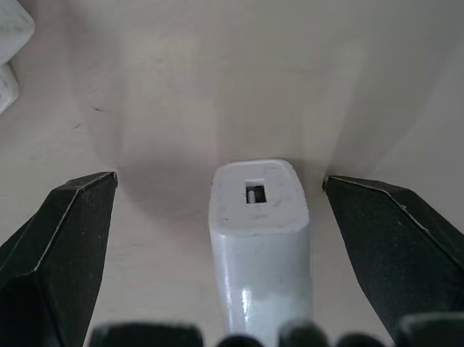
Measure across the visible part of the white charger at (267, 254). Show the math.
Real size ≈ 2.3 cm
Edges: (214, 257), (310, 252)
Size in the image = sqrt((310 - 214)^2 + (257 - 252)^2) = 96 px
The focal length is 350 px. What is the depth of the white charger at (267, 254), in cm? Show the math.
Depth = focal length * real size / size in the image = 350 * 2.3 / 96 = 8.4 cm
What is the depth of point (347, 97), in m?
0.094
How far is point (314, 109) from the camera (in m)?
0.097
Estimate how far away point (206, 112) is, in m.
0.099
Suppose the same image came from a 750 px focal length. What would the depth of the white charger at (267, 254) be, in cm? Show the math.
Depth = focal length * real size / size in the image = 750 * 2.3 / 96 = 18.0 cm
